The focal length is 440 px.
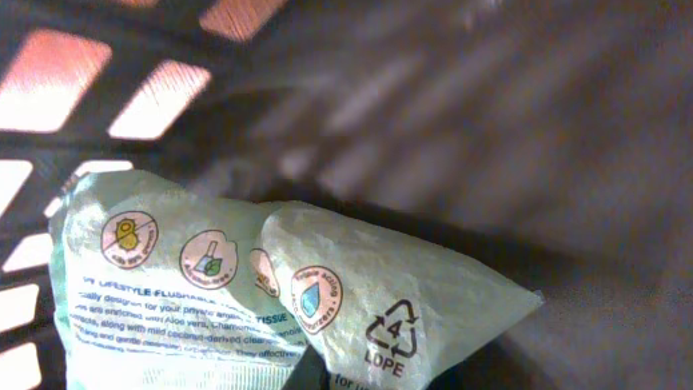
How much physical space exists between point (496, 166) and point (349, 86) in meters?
0.039

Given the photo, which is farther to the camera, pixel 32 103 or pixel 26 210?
pixel 26 210

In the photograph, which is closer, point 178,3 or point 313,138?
point 178,3

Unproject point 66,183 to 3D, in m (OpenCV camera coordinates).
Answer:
(-0.069, -0.003, 0.112)

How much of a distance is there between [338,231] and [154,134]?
0.056 meters

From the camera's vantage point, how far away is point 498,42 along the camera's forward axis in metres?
0.086

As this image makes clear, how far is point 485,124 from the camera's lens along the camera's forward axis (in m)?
0.090

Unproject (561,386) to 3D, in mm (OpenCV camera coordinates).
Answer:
(47, 42, 90)

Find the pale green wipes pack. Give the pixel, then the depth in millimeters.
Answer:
(285, 298), 86 millimeters

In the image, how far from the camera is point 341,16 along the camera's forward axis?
0.098 m

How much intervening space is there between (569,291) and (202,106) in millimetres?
94

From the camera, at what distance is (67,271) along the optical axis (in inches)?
3.96

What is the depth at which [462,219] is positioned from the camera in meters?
0.095

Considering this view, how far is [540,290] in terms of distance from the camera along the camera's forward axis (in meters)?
0.089

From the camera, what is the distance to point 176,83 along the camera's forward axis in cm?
9.9

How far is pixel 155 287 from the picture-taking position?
0.306ft

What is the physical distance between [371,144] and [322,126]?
0.014m

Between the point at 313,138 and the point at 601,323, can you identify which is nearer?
the point at 601,323
